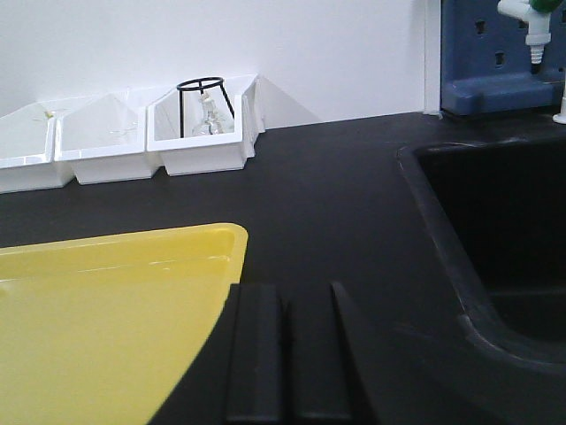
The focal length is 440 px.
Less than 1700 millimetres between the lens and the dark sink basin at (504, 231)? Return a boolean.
true
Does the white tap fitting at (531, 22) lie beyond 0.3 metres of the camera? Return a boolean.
true
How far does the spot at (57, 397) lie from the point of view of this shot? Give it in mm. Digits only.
333
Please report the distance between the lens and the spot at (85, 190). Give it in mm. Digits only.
726
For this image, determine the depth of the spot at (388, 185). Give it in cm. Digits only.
58.0
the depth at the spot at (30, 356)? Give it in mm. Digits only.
379
